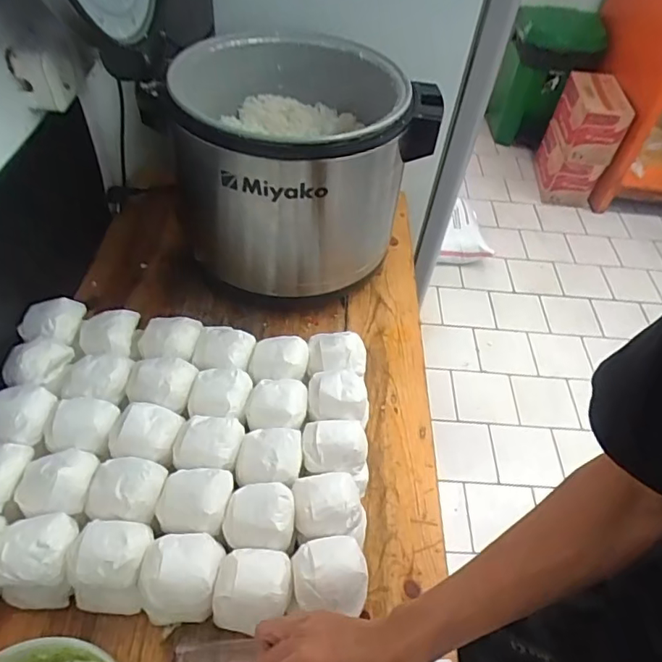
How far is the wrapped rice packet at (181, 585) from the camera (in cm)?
57.1
